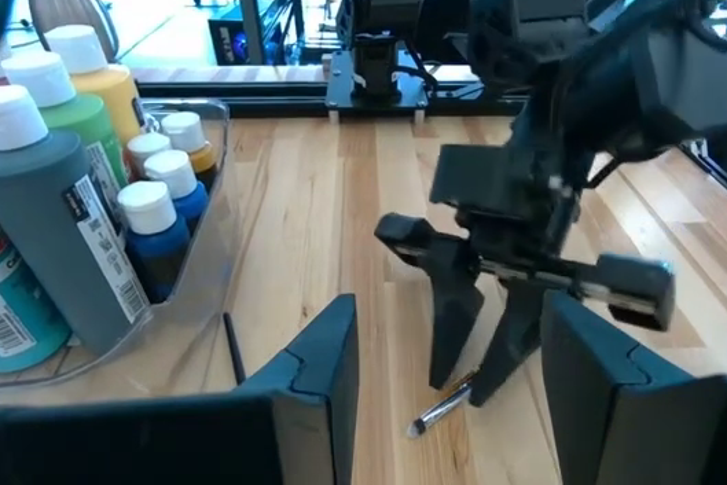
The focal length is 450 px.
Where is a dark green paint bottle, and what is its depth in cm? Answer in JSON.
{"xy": [39, 226], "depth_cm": 22.2}
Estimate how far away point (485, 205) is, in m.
0.219
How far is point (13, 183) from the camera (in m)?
0.205
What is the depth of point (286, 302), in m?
0.326
